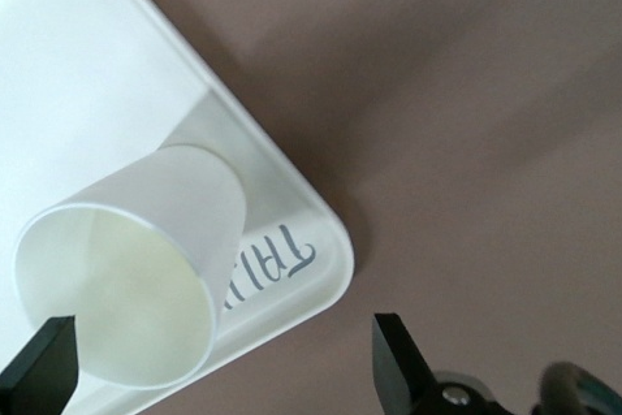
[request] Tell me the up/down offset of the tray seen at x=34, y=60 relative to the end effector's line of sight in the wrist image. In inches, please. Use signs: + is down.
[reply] -3.5
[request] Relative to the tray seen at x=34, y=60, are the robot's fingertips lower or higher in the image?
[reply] lower
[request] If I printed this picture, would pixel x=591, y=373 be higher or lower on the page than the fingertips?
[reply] lower
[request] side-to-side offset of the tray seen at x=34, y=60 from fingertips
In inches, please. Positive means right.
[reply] -3.8
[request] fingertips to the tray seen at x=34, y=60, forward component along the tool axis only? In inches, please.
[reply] 3.5
